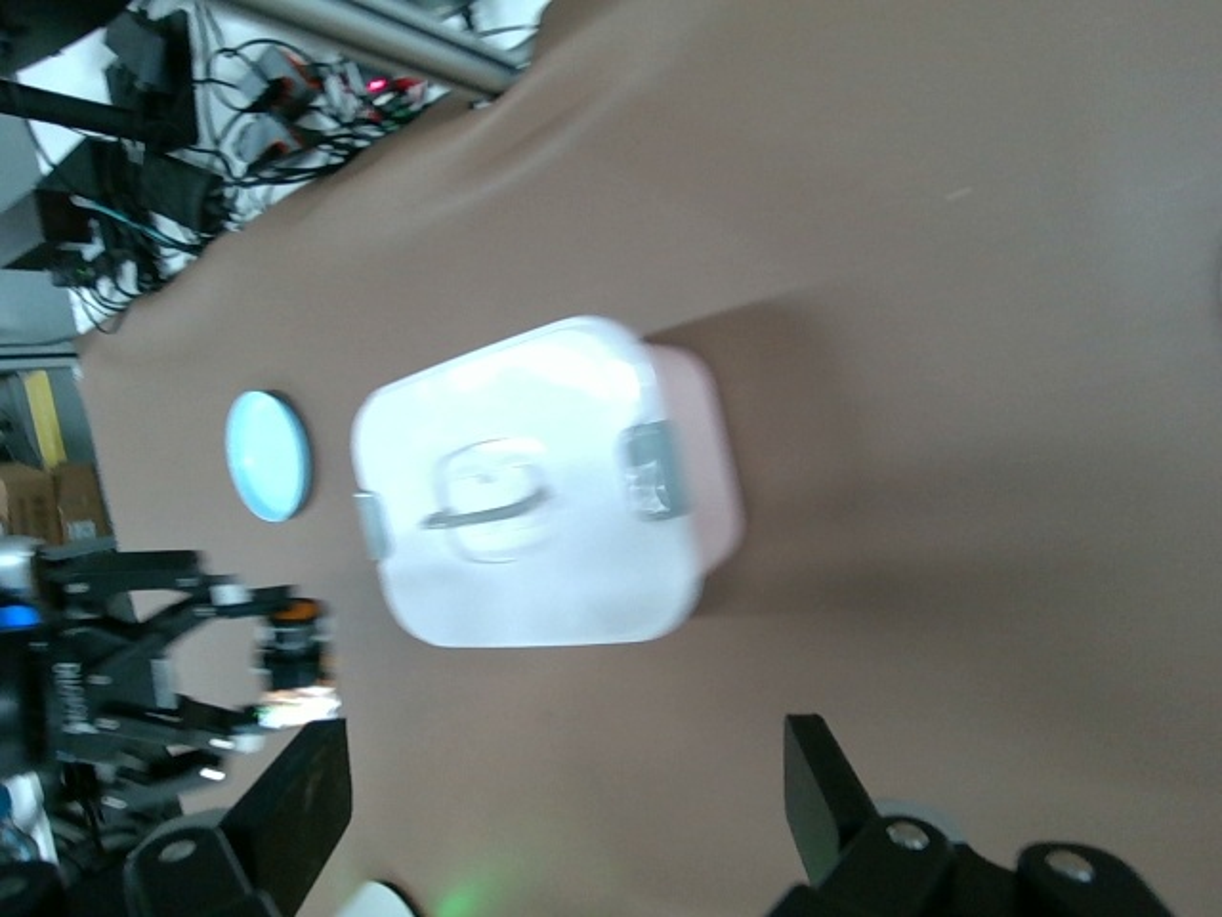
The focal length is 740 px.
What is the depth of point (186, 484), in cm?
121.5
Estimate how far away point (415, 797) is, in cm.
97.2
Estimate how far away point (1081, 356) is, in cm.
47.7
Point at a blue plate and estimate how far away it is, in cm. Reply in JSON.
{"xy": [264, 430], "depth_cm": 103.3}
